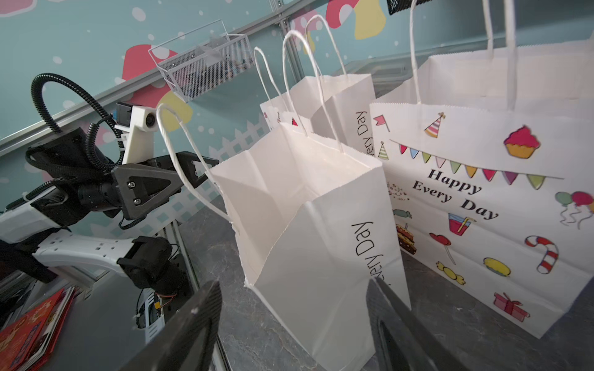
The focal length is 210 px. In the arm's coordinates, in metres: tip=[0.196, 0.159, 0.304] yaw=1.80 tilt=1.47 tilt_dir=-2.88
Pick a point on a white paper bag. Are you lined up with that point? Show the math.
White paper bag: at (349, 94)
Where the gripper would land if it went straight down: below the image
Gap right in the image ≈ 0.093 m
Gap up in the image ≈ 0.314 m
Image right, in the arm's axes = (cos(yaw), sin(yaw)) = (cos(1.80), sin(1.80)) = (-0.227, 0.974)
Image up, in the arm's axes = (-sin(yaw), cos(yaw)) = (-0.974, -0.227)
Move = gap right × image right + gap up × image up = 0.093 × (-0.227, 0.974) + 0.314 × (-0.974, -0.227) = (-0.327, 0.019) m
Target = tip + move = (0.196, 0.159) + (-0.327, 0.019) = (-0.131, 0.178) m
Length of the move = √((-0.327)² + 0.019²) = 0.328 m
Lined up (within 0.02 m)? 0.328 ≥ 0.02, so no
